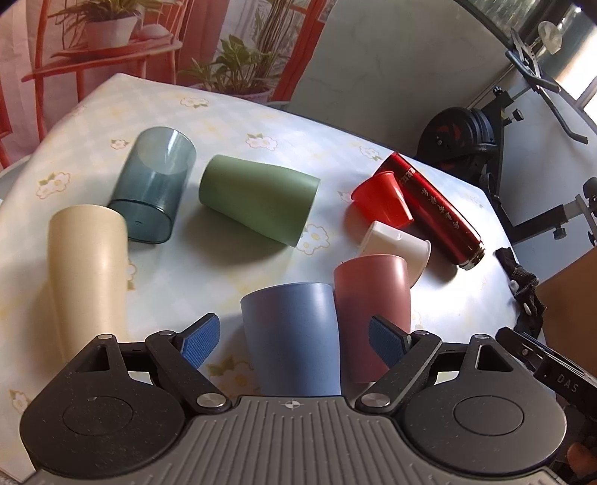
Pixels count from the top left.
The surface at (434,81) lies at a distance from the surface at (334,355) of about 1524 mm.
When the surface at (253,124) and the surface at (203,457) are compared by distance to the camera, the closer is the surface at (203,457).
The distance from the camera to the surface at (221,358) comes out to 208 mm.
In camera coordinates, the surface at (434,81) has a depth of 1115 mm.
Depth-wise, of the surface at (334,355) and the surface at (314,63), the nearer is the surface at (334,355).
From the lens, the surface at (74,166) is about 238 mm away.
distance from the surface at (221,358) to the surface at (253,124) is roughly 326 mm
